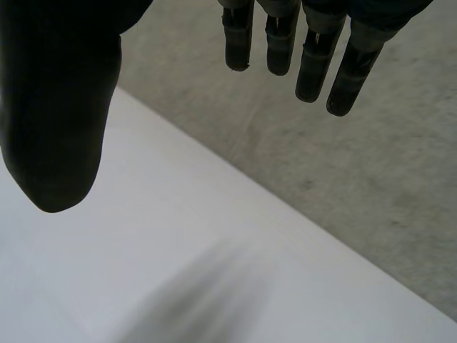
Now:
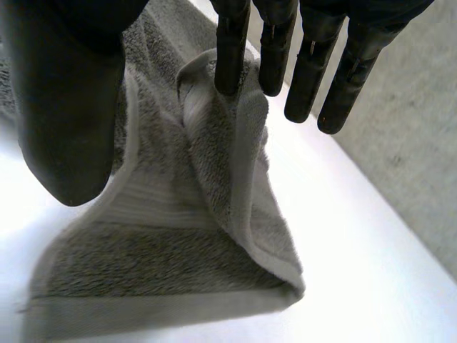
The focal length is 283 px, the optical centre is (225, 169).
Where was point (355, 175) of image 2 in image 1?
[277, 208]
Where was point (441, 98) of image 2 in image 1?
[321, 124]
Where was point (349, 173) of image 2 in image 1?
[271, 208]
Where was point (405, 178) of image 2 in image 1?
[318, 196]
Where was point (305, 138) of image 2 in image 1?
[222, 192]
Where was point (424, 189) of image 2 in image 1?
[336, 201]
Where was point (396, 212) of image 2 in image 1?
[322, 228]
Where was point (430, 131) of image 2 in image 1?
[323, 153]
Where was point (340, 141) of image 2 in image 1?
[257, 178]
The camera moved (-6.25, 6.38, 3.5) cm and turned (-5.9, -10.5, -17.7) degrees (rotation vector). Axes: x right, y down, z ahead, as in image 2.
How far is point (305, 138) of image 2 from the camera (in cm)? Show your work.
In image 1: (222, 192)
Lens distortion: small
Corrected for the turn = (222, 192) rotated by (5.9, 10.5, 17.7) degrees = (271, 169)
Shift in x = 271 - 305 = -34 px
Pixels from centre = 271 - 225 = 46 px
Depth = (focal length * move right - pixels from centre * move ahead) / shift = (283 * (-6.25) - 46 * 3.5) / (-34) = (-1768.75 - 161) / (-34) = -1929.75 / (-34) = 56.8 cm
